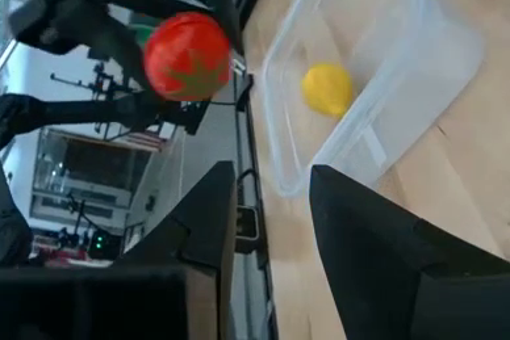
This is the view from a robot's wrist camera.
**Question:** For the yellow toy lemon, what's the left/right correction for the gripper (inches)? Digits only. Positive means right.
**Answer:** 2.9

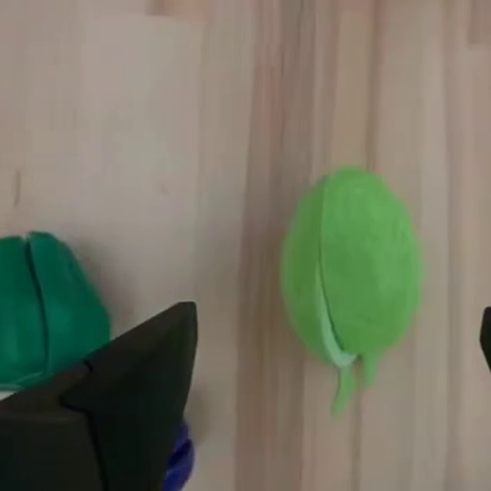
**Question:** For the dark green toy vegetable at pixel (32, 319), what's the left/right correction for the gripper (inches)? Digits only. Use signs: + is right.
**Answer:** -3.7

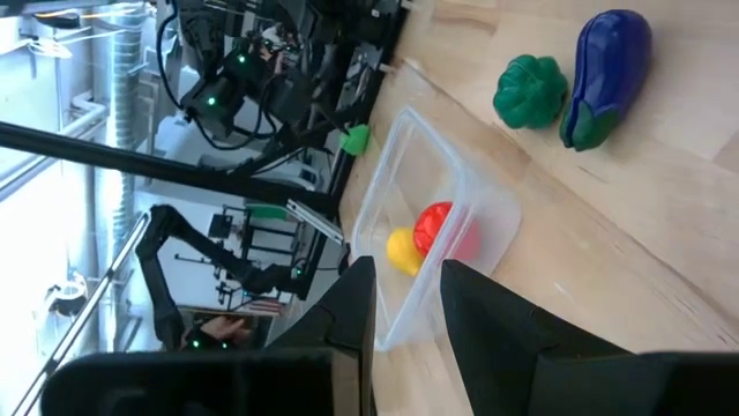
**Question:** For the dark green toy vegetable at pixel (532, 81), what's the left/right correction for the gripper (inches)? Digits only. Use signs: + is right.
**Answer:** 3.8

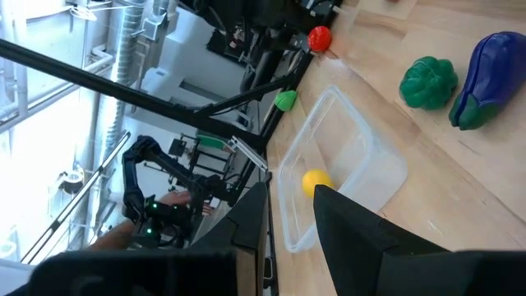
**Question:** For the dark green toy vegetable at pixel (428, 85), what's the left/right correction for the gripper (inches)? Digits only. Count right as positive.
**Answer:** 5.6

